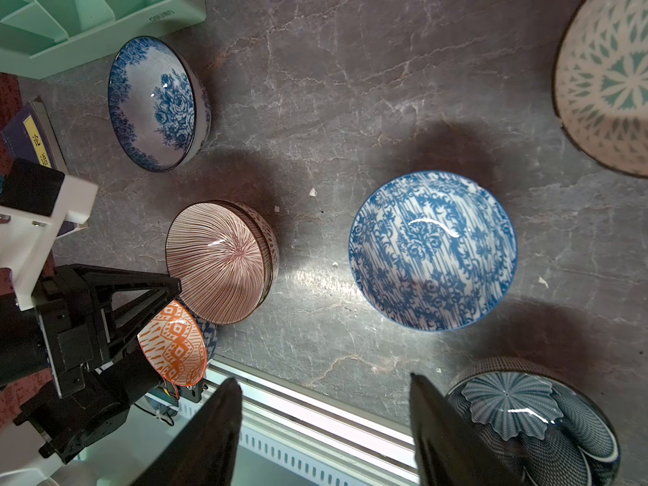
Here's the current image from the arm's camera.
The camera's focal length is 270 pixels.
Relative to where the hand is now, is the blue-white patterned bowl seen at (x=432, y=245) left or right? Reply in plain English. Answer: Right, as far as I can tell.
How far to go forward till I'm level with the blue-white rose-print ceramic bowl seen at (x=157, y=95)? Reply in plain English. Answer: It's 28.0 cm.
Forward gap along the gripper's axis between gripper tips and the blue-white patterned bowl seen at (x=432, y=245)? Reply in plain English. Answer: 15.7 cm from the fingertips.
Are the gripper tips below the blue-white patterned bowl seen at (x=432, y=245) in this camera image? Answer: Yes.
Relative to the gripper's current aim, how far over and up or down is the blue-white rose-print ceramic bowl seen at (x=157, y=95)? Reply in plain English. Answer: Needs 18.9 cm to the left and 8.5 cm up to point at the blue-white rose-print ceramic bowl seen at (x=157, y=95).
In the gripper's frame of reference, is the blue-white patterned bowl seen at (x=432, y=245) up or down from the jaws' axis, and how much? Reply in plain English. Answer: The up/down move of the end effector in its own frame that lines it up with the blue-white patterned bowl seen at (x=432, y=245) is 2.9 cm down.
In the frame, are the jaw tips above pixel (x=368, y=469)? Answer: Yes.
